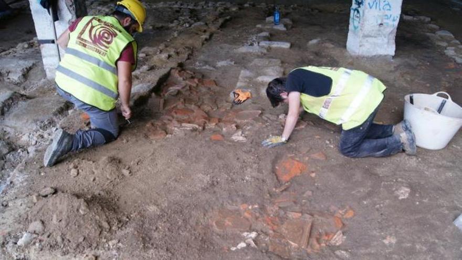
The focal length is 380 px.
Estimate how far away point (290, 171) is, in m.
3.28
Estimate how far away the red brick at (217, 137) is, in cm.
370.9
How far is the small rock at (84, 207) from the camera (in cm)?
262.5
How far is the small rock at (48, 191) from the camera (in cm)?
285.2
